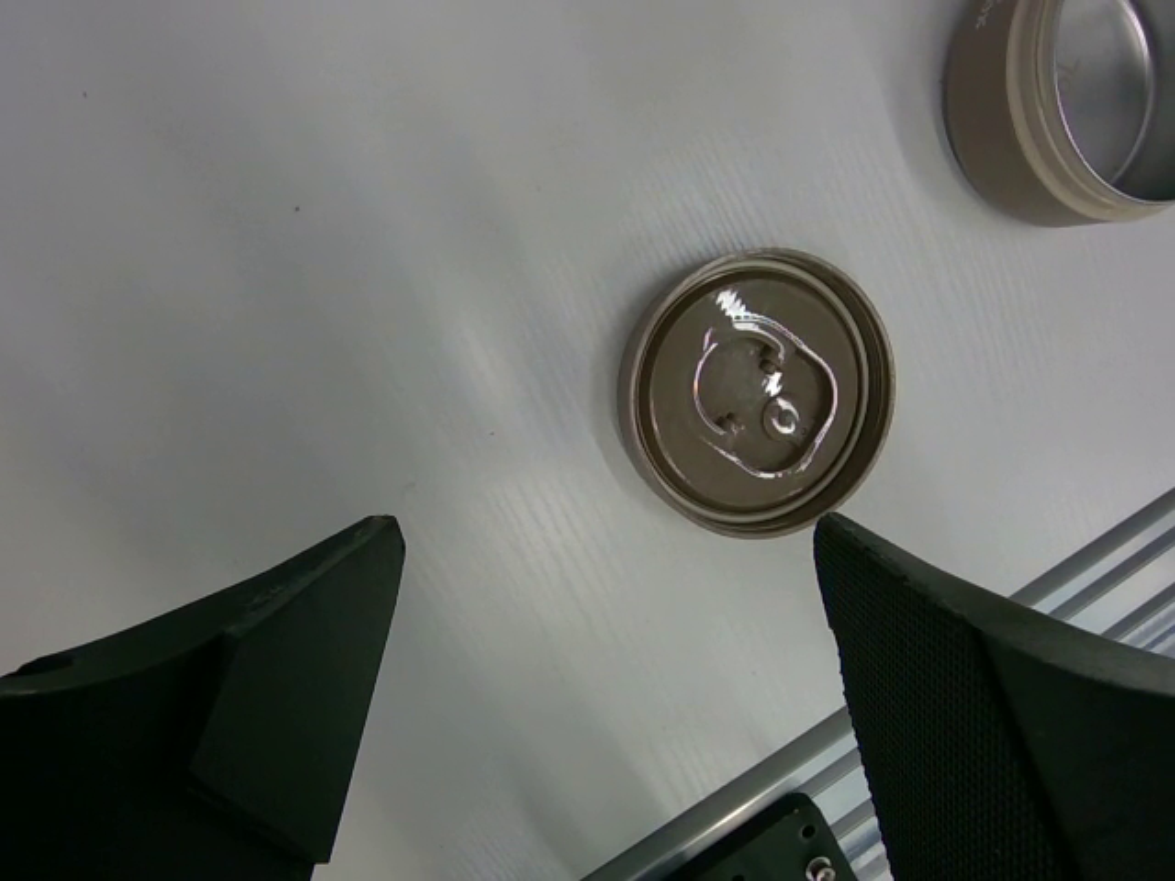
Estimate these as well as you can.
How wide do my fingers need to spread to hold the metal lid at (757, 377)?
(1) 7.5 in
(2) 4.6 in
(2)
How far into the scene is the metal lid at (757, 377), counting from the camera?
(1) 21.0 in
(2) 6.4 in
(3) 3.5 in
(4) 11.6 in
(4)
